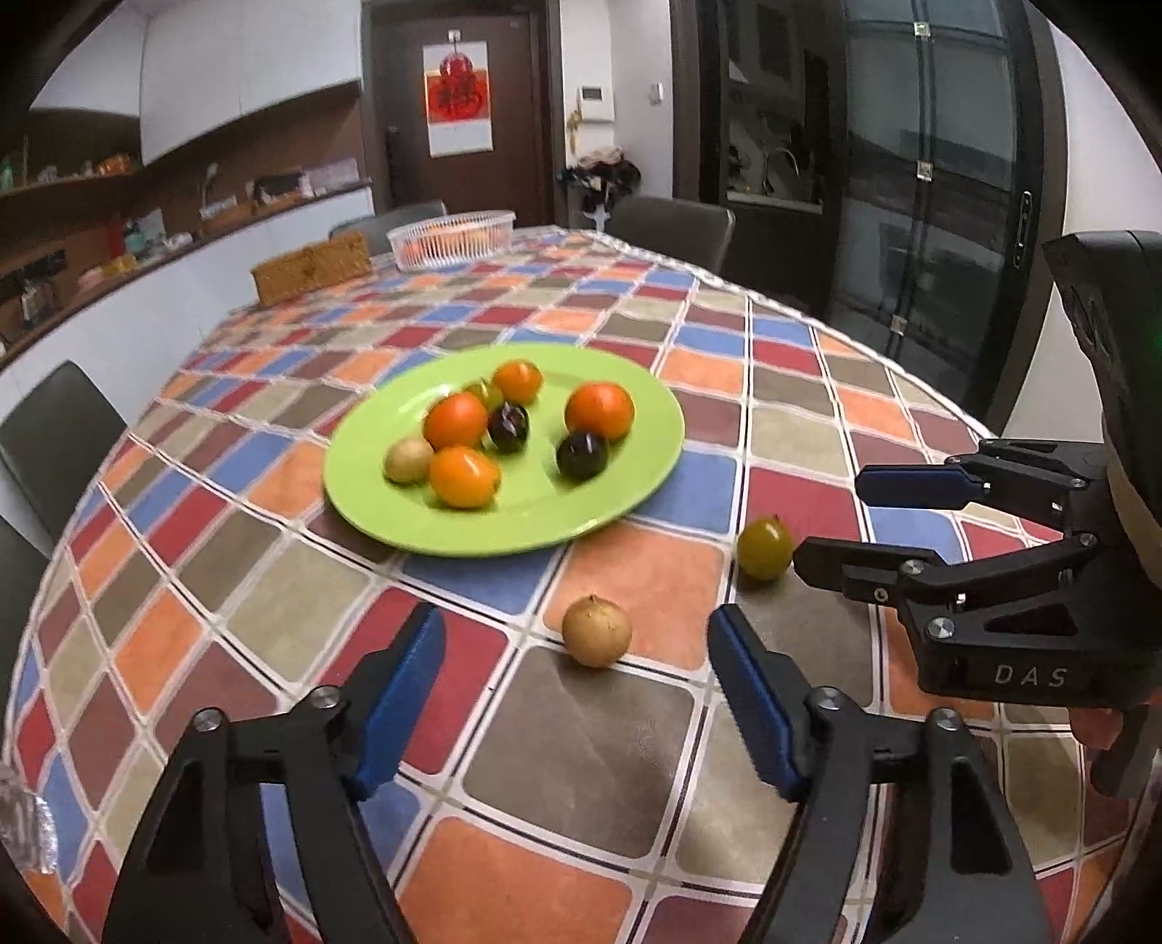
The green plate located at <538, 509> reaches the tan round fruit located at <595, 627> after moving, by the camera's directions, 2.5 cm to the right, 4.0 cm down and 6.1 cm back.
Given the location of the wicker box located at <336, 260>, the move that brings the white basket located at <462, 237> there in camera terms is 27.0 cm to the left, 0.8 cm down and 0.2 cm back.
